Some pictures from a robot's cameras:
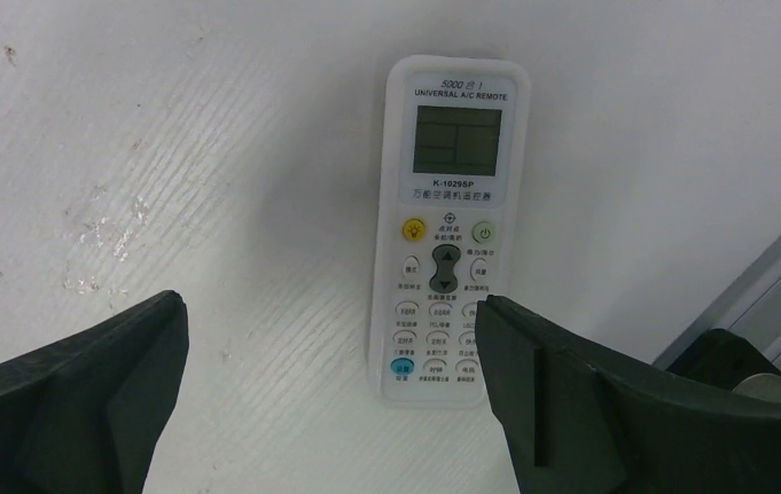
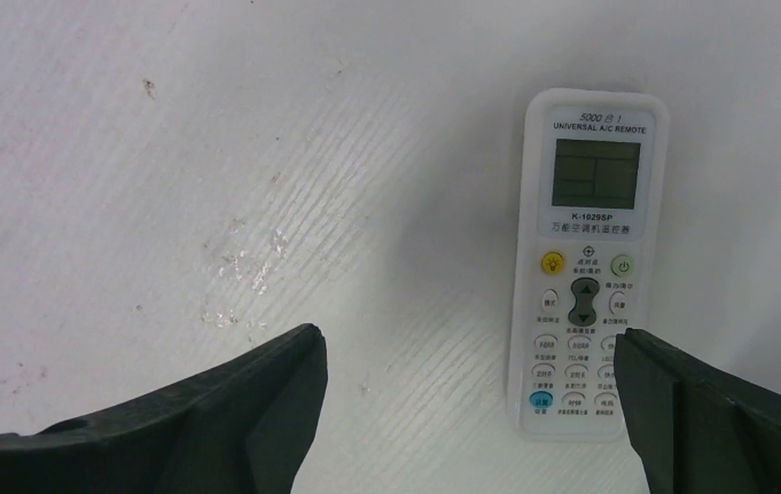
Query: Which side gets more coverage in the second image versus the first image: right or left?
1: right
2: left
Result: 2: left
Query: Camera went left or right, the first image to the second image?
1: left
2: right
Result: 1: left
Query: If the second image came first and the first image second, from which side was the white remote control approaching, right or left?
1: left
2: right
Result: 2: right
